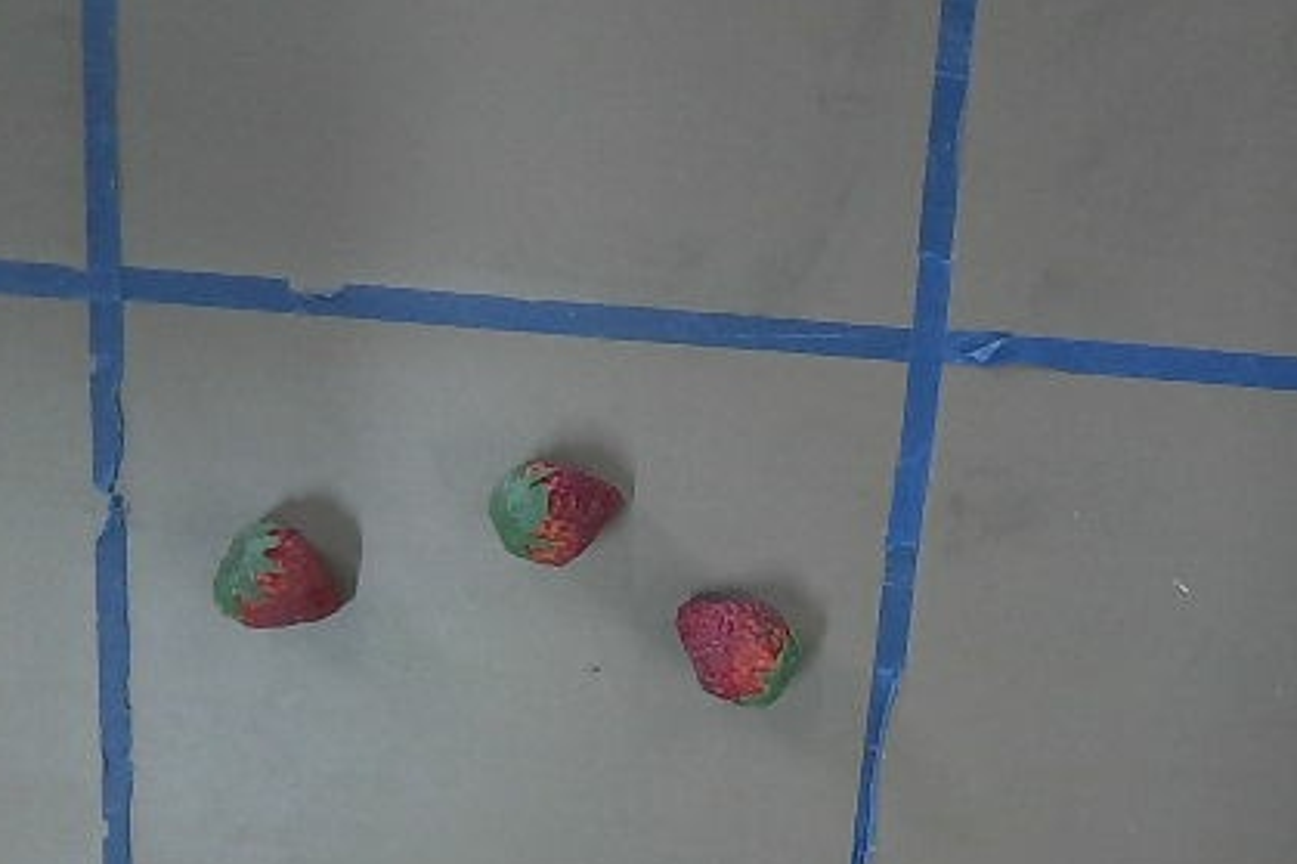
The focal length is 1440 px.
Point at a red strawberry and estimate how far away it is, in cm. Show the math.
Location: (549, 509)
Opposite edges: (509, 549), (588, 470)
Apparent size = √((588 − 509)² + (549 − 470)²) = 112 px
Actual size ≈ 3.3 cm
Depth = focal length × actual size ÷ apparent size = 1440 × 3.3 ÷ 112 = 42.4 cm
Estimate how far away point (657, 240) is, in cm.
41.9
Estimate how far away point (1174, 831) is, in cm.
46.7
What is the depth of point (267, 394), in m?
0.43
